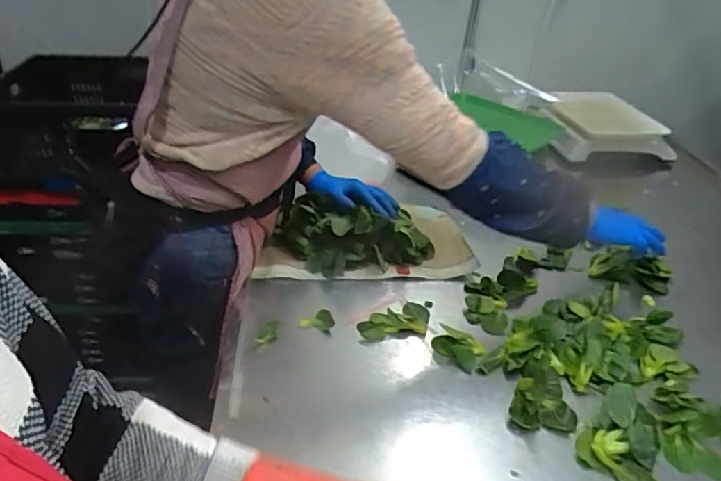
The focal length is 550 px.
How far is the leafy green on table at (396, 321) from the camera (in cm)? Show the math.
Edge pixels: (356, 326), (430, 316)
Physical size ≈ 11.2 cm
Size in pixels = √((430 − 356)² + (326 − 316)²) = 75 px
Distance from the camera = focal length × physical size ÷ size in pixels = 550 × 11.2 ÷ 75 = 82.1 cm
